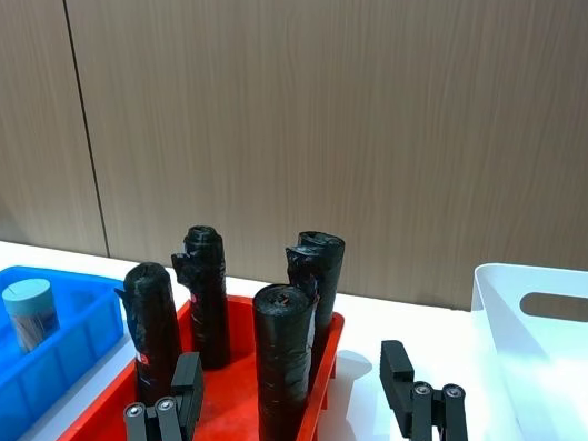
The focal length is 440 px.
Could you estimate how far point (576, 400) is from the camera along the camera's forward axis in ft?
1.462

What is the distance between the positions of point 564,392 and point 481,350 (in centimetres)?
13.8

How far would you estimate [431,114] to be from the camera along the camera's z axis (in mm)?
529

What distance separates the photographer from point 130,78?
0.629m

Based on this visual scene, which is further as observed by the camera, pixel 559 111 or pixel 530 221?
pixel 530 221

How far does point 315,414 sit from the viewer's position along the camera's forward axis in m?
0.337

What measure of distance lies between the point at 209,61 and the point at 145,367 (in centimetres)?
40.6

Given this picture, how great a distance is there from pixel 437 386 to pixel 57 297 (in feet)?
1.571

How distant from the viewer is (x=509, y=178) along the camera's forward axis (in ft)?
1.733

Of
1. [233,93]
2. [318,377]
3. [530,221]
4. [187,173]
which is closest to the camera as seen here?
[318,377]

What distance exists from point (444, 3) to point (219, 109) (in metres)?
0.307

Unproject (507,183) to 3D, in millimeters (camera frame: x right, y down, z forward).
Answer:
(256, -44, 531)

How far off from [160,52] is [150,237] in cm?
29.0

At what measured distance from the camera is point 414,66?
0.516 metres

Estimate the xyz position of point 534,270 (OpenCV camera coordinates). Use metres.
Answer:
(0.255, 0.053, 0.469)

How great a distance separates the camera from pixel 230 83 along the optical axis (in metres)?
0.589

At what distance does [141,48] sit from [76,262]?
37.9 centimetres

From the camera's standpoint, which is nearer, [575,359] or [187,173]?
[575,359]

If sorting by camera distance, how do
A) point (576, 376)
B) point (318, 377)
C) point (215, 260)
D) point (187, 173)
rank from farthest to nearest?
1. point (187, 173)
2. point (576, 376)
3. point (215, 260)
4. point (318, 377)

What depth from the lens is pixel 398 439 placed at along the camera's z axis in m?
0.404

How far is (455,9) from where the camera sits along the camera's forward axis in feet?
1.588

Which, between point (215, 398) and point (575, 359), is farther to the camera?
point (575, 359)

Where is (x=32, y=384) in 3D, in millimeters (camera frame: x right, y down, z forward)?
(-247, 156, 403)
